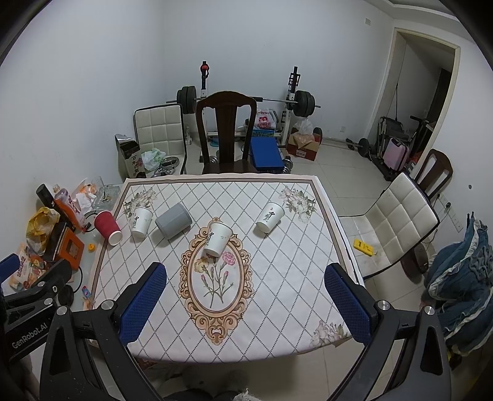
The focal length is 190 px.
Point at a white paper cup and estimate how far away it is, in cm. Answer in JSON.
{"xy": [219, 233], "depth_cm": 55.8}
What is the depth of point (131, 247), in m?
0.564
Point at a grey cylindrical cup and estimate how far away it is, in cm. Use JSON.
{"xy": [175, 219], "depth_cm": 56.8}
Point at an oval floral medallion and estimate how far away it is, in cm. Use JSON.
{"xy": [216, 287], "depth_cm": 50.8}
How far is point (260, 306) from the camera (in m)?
0.479
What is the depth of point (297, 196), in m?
0.774
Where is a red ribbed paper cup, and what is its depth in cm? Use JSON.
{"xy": [105, 223], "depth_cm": 52.8}
